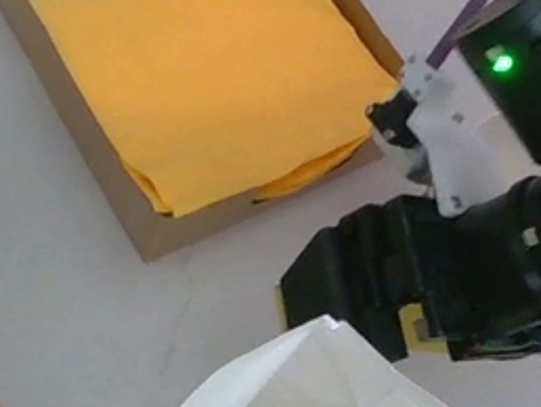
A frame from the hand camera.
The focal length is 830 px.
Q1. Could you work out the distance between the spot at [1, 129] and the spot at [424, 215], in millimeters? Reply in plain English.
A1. From the spot at [1, 129] to the spot at [424, 215] it is 287 millimeters.

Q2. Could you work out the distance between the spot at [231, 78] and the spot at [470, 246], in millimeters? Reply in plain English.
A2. From the spot at [231, 78] to the spot at [470, 246] it is 243 millimeters.

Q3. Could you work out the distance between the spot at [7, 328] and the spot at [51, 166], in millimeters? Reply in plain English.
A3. From the spot at [7, 328] to the spot at [51, 166] it is 100 millimeters.

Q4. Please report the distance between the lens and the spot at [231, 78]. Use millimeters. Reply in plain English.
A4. The image puts the spot at [231, 78] at a depth of 533 millimeters.

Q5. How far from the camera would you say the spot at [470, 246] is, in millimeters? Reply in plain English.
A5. The camera is separated from the spot at [470, 246] by 339 millimeters.

